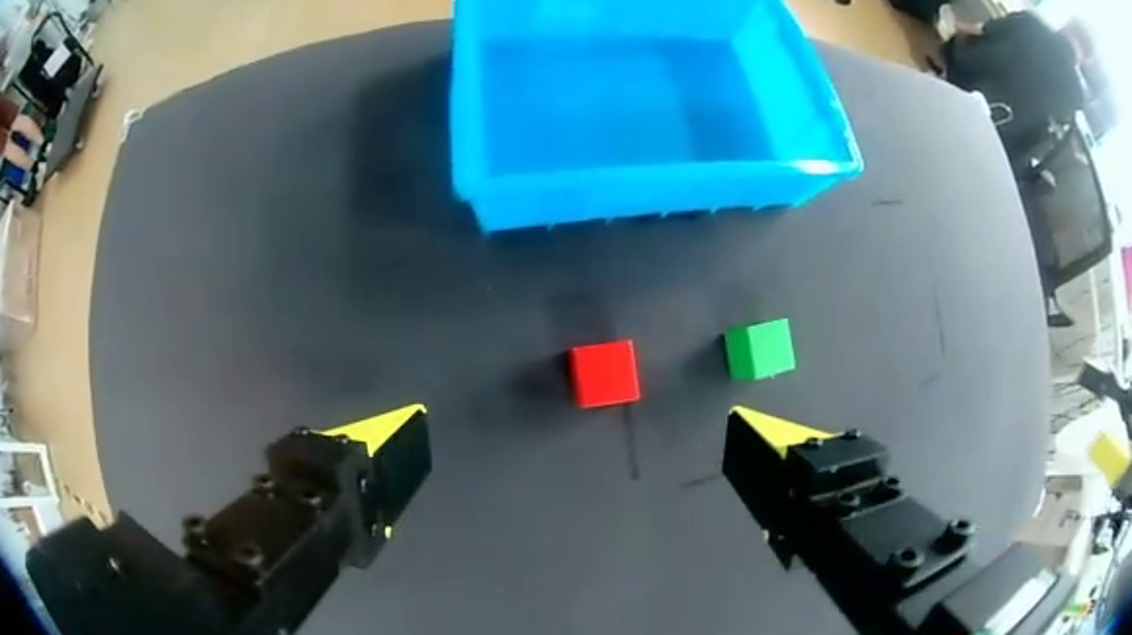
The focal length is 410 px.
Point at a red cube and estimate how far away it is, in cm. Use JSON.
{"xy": [603, 370], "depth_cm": 19.5}
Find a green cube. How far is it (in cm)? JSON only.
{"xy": [759, 350], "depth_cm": 20.4}
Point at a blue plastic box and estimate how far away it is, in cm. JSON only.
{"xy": [624, 88], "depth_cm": 26.8}
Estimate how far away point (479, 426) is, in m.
0.208
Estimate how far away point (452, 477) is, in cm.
19.9
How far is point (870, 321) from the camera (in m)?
0.249
